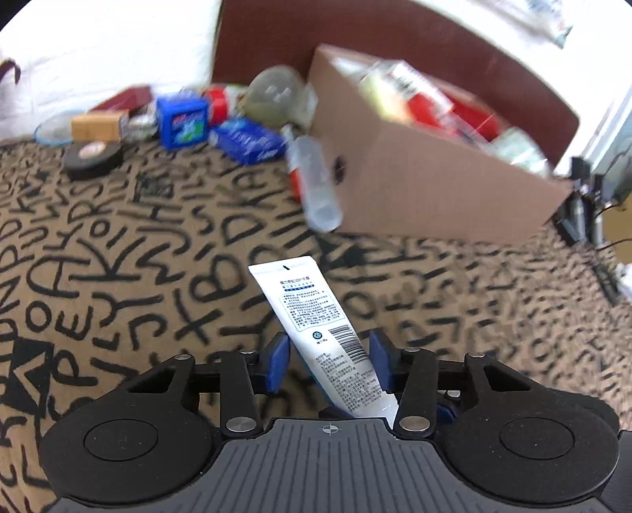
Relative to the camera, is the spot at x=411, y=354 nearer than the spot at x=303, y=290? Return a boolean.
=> true
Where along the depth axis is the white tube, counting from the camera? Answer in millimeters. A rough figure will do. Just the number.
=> 148
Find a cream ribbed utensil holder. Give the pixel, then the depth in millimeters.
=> not in the image
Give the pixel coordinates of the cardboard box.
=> x=415, y=189
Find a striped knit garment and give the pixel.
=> striped knit garment not found
